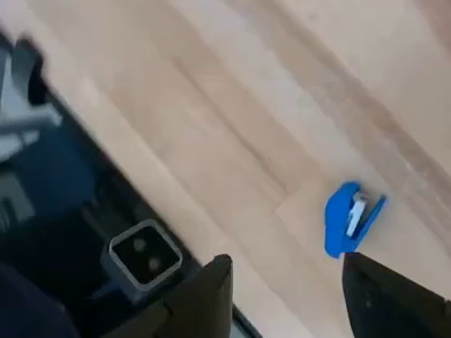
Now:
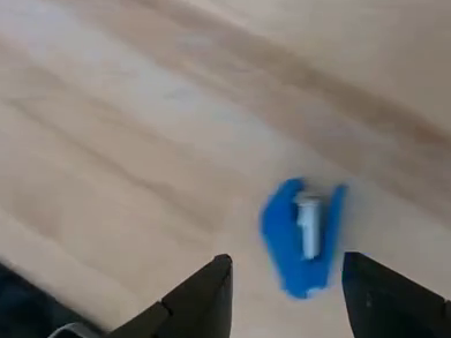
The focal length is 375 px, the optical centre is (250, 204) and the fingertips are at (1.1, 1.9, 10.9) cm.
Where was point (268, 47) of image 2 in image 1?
[369, 97]
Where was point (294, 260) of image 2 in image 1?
[339, 233]
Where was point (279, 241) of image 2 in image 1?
[333, 219]
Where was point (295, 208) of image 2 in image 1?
[353, 201]
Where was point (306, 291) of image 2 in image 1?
[339, 254]
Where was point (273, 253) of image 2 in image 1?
[326, 225]
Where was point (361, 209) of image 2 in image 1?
[391, 215]
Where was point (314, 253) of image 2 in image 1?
[352, 233]
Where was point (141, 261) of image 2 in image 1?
[224, 195]
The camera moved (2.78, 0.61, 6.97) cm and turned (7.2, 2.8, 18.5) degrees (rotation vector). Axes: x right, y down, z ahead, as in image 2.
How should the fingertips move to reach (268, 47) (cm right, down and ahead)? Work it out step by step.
In image 1: (369, 97)
Lens distortion: small
Corrected for the turn = (369, 97) rotated by (-7.2, -2.8, -18.5) degrees = (315, 119)
Parallax in y = 119 − 47 = 72 px
Pixels from centre = 119 − 204 = -85 px
Depth = (focal length × move down − pixels from centre × move ahead) ÷ parallax = (375 × 0.61 − (-85) × 6.97) ÷ 72 = (228.75 − (-592.45)) ÷ 72 = 821.2 ÷ 72 = 11.4 cm
Right of the camera = (x − centre x) × depth ÷ focal length = (268 − 250) × 11.4 ÷ 375 = 0.5 cm
Down from the camera = (y − centre y) × depth ÷ focal length = (47 − 204) × 11.4 ÷ 375 = -4.8 cm
From the fingertips = (right, down, depth) − fingertips = (0.5, -4.8, 11.4) − (1.1, 1.9, 10.9) = (-0.6, -6.7, 0.5) cm
If I closed now, would that point be between the fingertips? no
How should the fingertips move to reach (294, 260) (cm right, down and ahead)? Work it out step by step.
In image 1: (339, 233)
Lens distortion: small
Corrected for the turn = (339, 233) rotated by (-7.2, -2.8, -18.5) degrees = (333, 253)
Parallax in x = 333 − 294 = 39 px
Pixels from centre = 333 − 250 = 83 px
Depth = (focal length × move right − pixels from centre × move ahead) ÷ parallax = (375 × 2.78 − 83 × 6.97) ÷ 39 = (1042.5 − 578.51) ÷ 39 = 463.99 ÷ 39 = 11.9 cm
Right of the camera = (x − centre x) × depth ÷ focal length = (294 − 250) × 11.9 ÷ 375 = 1.4 cm
Down from the camera = (y − centre y) × depth ÷ focal length = (260 − 204) × 11.9 ÷ 375 = 1.8 cm
From the fingertips = (right, down, depth) − fingertips = (1.4, 1.8, 11.9) − (1.1, 1.9, 10.9) = (0.3, -0.1, 1.0) cm
If I closed now, would that point be between the fingertips? maybe
